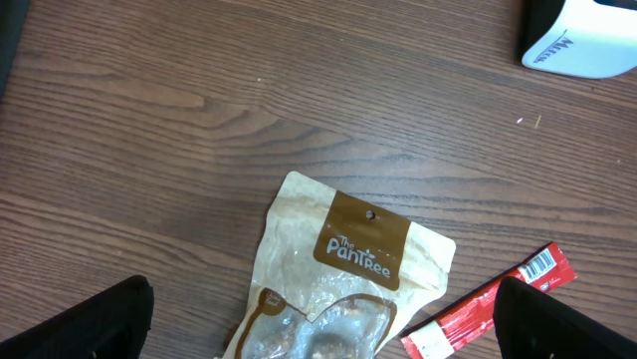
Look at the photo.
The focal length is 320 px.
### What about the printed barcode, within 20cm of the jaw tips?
no

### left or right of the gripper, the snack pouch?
right

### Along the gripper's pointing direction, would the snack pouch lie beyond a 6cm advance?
yes

